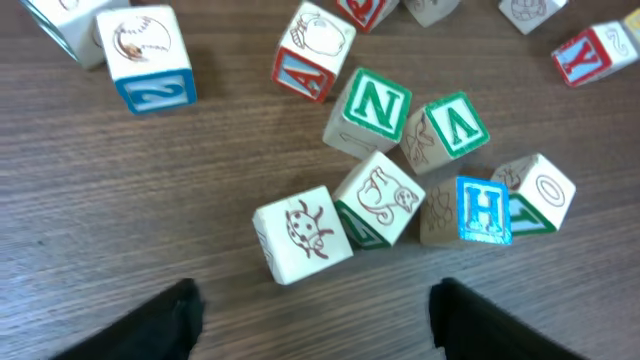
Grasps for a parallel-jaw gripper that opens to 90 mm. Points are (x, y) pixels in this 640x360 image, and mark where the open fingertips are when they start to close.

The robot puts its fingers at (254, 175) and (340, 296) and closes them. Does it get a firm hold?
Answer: Yes

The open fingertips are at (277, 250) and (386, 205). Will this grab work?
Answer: No

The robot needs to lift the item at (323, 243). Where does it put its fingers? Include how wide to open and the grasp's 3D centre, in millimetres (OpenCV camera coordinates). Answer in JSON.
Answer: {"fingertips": [[306, 172], [367, 282]], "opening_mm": 58, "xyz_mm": [7, 21, 151]}

